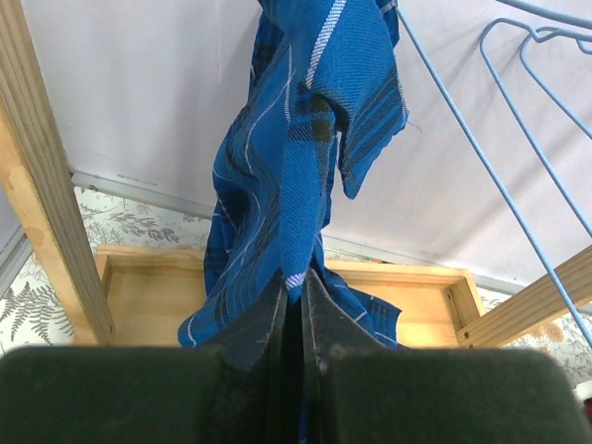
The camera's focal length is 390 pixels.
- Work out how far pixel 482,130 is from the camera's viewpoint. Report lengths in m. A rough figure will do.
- Maybe 0.48 m.
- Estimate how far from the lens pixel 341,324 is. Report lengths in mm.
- About 89 mm from the camera.
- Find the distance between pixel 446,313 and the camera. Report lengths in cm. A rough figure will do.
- It's 63 cm away.
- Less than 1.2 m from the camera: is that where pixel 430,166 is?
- yes
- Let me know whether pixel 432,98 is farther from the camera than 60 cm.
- no
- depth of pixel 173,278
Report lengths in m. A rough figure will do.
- I'd estimate 0.55 m.
